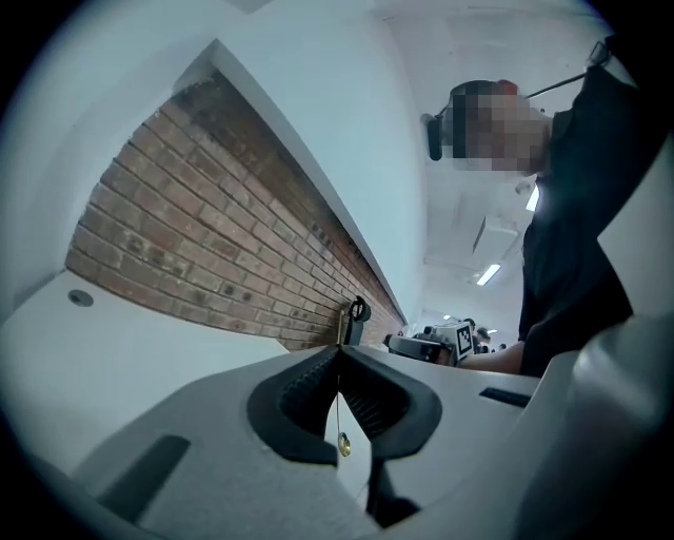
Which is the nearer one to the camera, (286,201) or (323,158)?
(323,158)

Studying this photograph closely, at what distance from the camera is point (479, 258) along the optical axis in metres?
2.622

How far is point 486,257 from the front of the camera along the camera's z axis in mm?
2488

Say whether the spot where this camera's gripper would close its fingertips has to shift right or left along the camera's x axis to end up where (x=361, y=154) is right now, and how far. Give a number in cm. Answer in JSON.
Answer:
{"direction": "right", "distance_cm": 10.9}

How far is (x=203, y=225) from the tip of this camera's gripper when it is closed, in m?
0.530

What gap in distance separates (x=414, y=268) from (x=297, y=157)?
8.452 ft

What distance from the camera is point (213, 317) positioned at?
1.507 feet

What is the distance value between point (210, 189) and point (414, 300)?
402.1 cm

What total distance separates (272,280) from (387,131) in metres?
1.175

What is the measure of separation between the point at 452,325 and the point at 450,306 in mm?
5219

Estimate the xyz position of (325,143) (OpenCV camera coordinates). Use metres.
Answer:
(-0.046, -0.464, 0.502)

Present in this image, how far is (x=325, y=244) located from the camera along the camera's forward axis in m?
0.860

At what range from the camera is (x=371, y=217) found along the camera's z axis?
0.911m

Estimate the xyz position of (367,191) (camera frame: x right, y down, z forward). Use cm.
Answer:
(15.6, -42.2, 81.0)

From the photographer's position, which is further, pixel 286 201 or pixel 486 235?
pixel 486 235

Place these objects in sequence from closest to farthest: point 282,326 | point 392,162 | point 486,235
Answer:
point 282,326 → point 392,162 → point 486,235

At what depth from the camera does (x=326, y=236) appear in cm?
85.4

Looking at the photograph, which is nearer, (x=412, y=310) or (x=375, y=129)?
(x=375, y=129)

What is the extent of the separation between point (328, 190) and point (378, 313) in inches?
66.88

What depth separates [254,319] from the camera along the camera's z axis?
1.967 ft

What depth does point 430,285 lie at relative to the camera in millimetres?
4555

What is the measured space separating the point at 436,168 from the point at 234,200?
2.598 m

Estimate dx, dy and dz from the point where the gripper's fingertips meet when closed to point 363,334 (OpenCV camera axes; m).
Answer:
(0.278, 0.685, 1.589)

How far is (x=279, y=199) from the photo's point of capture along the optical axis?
578mm

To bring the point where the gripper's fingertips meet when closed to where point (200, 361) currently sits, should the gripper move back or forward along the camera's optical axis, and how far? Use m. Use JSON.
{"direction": "forward", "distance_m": 0.185}

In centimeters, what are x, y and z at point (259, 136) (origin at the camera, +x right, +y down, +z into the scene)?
(-27.7, -46.8, 43.3)

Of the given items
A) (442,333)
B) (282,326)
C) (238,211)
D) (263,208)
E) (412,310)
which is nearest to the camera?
(442,333)
